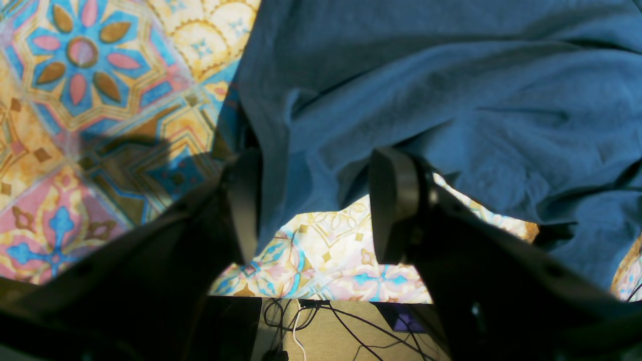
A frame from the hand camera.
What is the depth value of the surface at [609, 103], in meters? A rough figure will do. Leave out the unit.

0.23

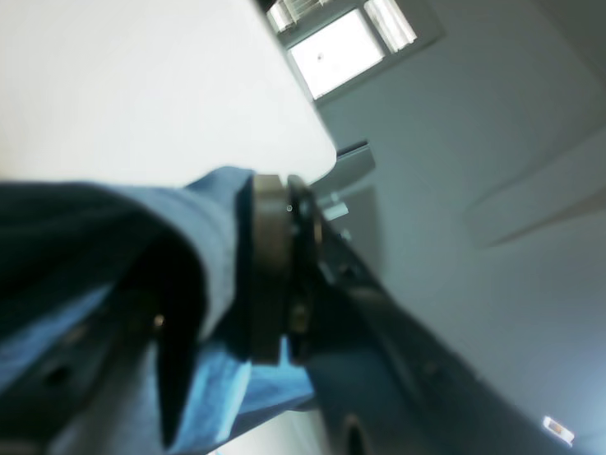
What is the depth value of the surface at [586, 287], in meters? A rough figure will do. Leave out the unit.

1.82

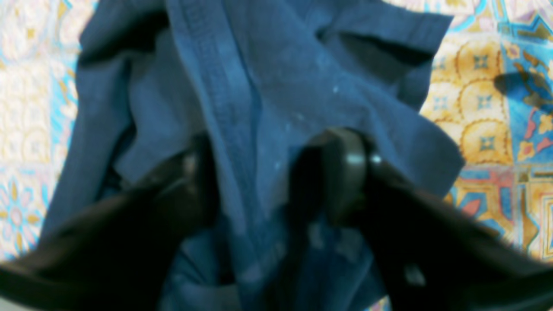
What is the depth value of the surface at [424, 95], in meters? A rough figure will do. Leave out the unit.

0.16

